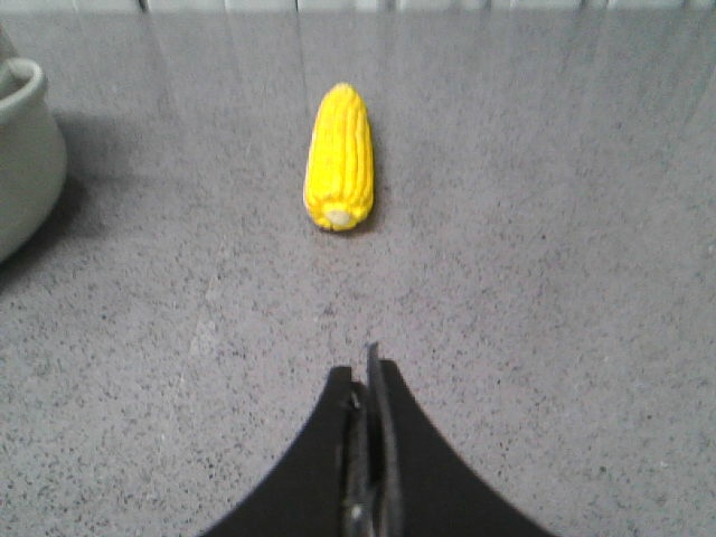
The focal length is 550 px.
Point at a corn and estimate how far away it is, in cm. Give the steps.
Pixel: (339, 167)
Edge pixels: (309, 156), (371, 156)
Span in pixels = 371 - 309 = 62 px
True span ≈ 4.8 cm
Depth = focal length · true span / span in pixels = 550 · 4.8 / 62 = 42.6 cm
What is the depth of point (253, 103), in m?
0.543
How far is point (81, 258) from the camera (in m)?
0.399
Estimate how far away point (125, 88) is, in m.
0.567
